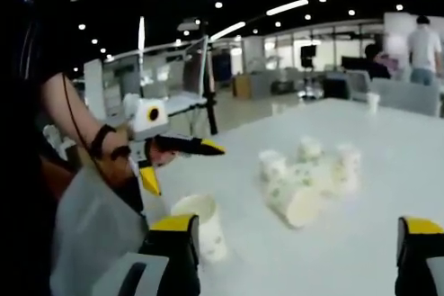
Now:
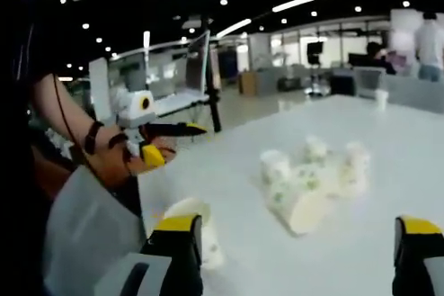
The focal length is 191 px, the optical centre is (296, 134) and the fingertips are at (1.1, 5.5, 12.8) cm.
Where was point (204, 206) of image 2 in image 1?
[209, 199]
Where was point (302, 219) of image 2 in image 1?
[299, 215]
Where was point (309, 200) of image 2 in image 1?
[304, 196]
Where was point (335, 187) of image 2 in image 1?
[329, 185]
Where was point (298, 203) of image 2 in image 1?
[294, 199]
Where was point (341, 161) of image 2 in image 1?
[334, 161]
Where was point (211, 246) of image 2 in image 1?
[216, 238]
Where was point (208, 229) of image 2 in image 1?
[214, 221]
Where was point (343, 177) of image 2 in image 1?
[336, 176]
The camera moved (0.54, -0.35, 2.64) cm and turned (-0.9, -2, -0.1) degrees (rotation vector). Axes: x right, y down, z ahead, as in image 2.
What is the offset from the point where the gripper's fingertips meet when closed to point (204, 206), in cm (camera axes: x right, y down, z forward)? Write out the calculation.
Match in image 1: (209, 199)
Lens distortion: too large to triangulate
Depth ≈ 22.1 cm
Right of the camera ≈ -12.3 cm
Down from the camera ≈ 9.6 cm
Offset = (right, down, depth) − fingertips = (-12.3, 9.6, 22.1) − (1.1, 5.5, 12.8) = (-13.4, 4.1, 9.3) cm
Between the fingers? no
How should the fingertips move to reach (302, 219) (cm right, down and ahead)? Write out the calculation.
Match in image 1: (299, 215)
Lens distortion: small
With the camera's turn undone = (299, 215) rotated by (0.9, 2, 0.1) degrees = (305, 212)
Shift in y = 212 − 219 = -7 px, too small to triangulate
Depth ≈ 26.1 cm
Right of the camera ≈ 0.9 cm
Down from the camera ≈ 12.6 cm
Offset = (right, down, depth) − fingertips = (0.9, 12.6, 26.1) − (1.1, 5.5, 12.8) = (-0.2, 7.1, 13.3) cm
Between the fingers? no
